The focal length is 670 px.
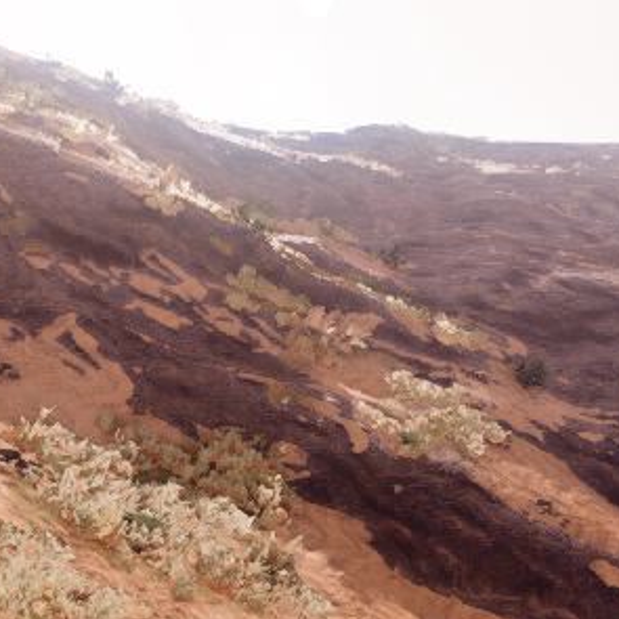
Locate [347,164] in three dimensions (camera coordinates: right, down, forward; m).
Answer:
(1.26, -5.40, 28.89)

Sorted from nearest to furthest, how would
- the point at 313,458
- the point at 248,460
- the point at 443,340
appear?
1. the point at 248,460
2. the point at 313,458
3. the point at 443,340

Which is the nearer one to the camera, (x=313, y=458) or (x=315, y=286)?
(x=313, y=458)

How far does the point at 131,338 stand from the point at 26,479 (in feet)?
14.7

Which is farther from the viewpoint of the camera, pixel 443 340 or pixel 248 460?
pixel 443 340

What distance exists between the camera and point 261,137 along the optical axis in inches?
1414

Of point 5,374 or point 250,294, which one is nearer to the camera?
point 5,374

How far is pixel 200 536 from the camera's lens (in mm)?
5016

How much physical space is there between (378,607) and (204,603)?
2016 mm

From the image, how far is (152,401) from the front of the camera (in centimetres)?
782

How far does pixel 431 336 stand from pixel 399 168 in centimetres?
1876

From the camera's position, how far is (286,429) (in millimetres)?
8116

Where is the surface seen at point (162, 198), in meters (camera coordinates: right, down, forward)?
(-2.82, -2.00, 13.07)

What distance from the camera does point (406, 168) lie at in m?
31.4

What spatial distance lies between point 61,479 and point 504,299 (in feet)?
45.1

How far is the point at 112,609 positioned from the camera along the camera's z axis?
3219 millimetres

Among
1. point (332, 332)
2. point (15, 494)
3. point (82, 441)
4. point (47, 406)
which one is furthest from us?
point (332, 332)

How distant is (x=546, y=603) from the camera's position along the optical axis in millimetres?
6594

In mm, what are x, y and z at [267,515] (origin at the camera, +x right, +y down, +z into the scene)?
(-401, 1979, 6232)

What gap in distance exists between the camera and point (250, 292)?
12.0m

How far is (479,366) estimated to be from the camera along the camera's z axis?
12.8 metres

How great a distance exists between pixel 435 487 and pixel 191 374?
3.35 metres

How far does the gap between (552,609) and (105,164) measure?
11.7 meters
